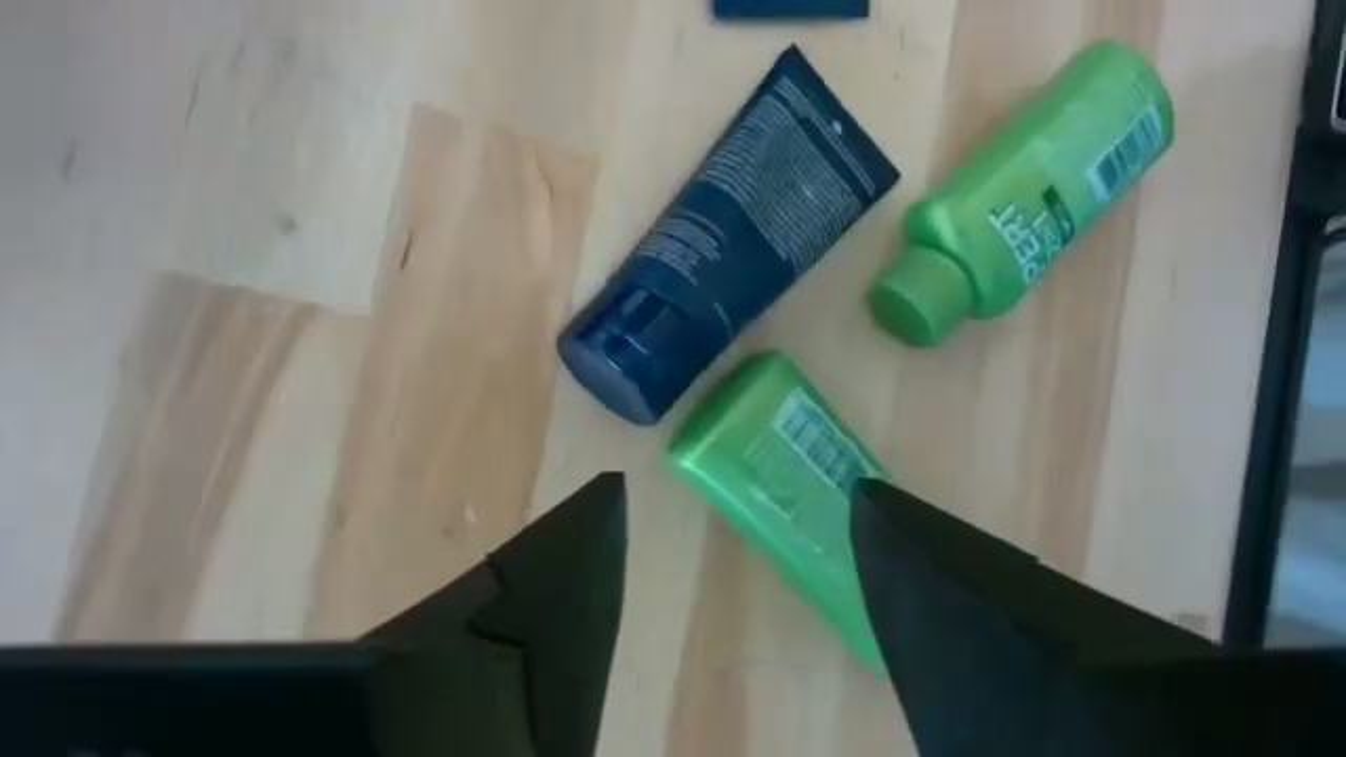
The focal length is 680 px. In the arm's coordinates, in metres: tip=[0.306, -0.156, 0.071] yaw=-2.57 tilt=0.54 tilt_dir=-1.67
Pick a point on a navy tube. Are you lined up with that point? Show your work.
Navy tube: pixel (724, 232)
Spot straight below the gripper: (637, 478)
Error right in the picture ≈ 0.012 m
Error up in the picture ≈ 0.054 m
Picture right, in the arm's axes = (cos(yaw), sin(yaw)) = (cos(-2.57), sin(-2.57)) = (-0.841, -0.541)
Picture up, in the arm's axes = (-sin(yaw), cos(yaw)) = (0.541, -0.841)
Move = error right × picture right + error up × picture up = 0.012 × (-0.841, -0.541) + 0.054 × (0.541, -0.841) = (0.019, -0.052) m
New position = tip + move = (0.306, -0.156) + (0.019, -0.052) = (0.325, -0.208) m
Length of the move = √(0.019² + (-0.052)²) = 0.055 m
Lined up (within 0.02 m)? 0.055 ≥ 0.02, so no
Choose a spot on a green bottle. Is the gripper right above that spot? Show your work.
Green bottle: pixel (1033, 190)
Spot straight below the gripper: (637, 478)
Error right in the picture ≈ 0.093 m
Error up in the picture ≈ 0.070 m
Picture right, in the arm's axes = (cos(yaw), sin(yaw)) = (cos(-2.57), sin(-2.57)) = (-0.841, -0.541)
Picture up, in the arm's axes = (-sin(yaw), cos(yaw)) = (0.541, -0.841)
Move = error right × picture right + error up × picture up = 0.093 × (-0.841, -0.541) + 0.070 × (0.541, -0.841) = (-0.040, -0.109) m
New position = tip + move = (0.306, -0.156) + (-0.040, -0.109) = (0.266, -0.265) m
Length of the move = √((-0.040)² + (-0.109)²) = 0.116 m
Lined up (within 0.02 m)? 0.116 ≥ 0.02, so no
